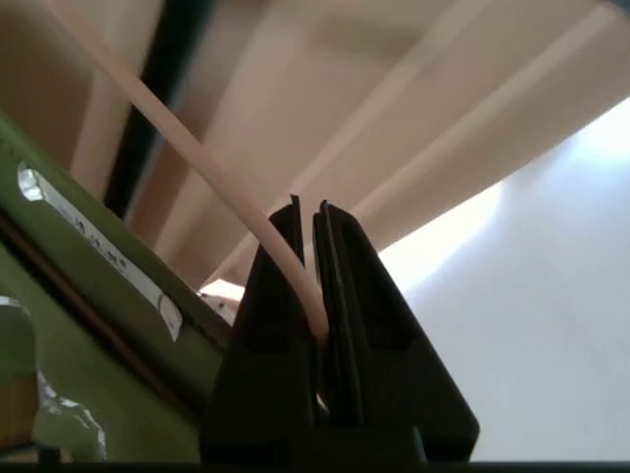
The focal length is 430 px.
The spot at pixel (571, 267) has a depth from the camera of 34.5 inches.
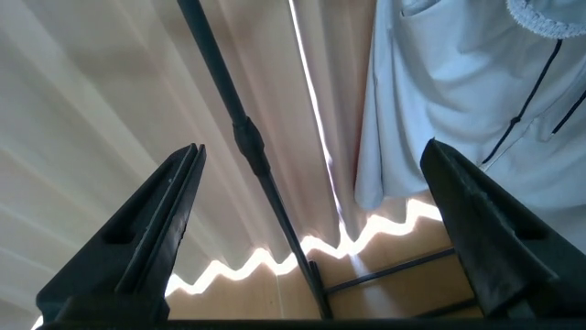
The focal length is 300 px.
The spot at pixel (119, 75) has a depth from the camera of 23.9 inches.
